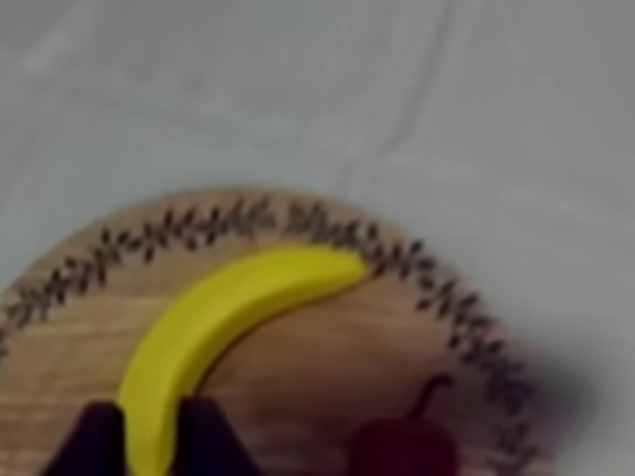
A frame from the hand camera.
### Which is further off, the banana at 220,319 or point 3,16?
point 3,16

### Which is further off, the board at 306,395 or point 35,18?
point 35,18

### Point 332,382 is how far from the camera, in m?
0.382 metres

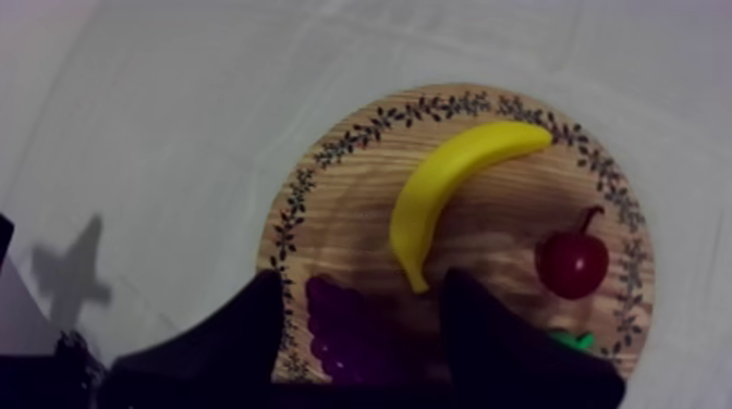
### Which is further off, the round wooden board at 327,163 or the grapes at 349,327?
the round wooden board

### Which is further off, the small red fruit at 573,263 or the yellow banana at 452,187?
the yellow banana

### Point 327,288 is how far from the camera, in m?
0.292 metres

